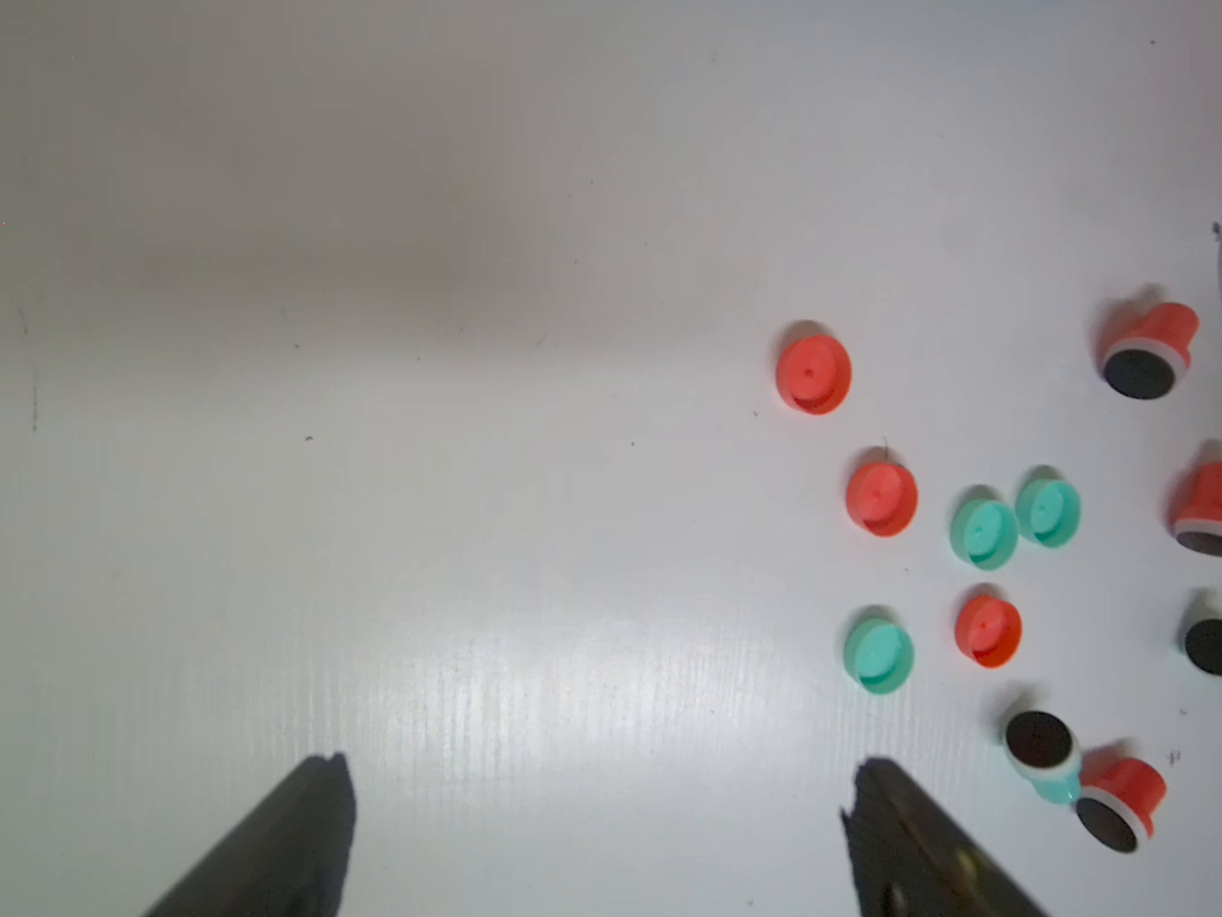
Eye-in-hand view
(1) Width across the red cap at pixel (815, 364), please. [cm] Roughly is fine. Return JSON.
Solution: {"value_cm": 3}
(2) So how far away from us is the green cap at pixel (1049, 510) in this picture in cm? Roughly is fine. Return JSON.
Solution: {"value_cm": 26}
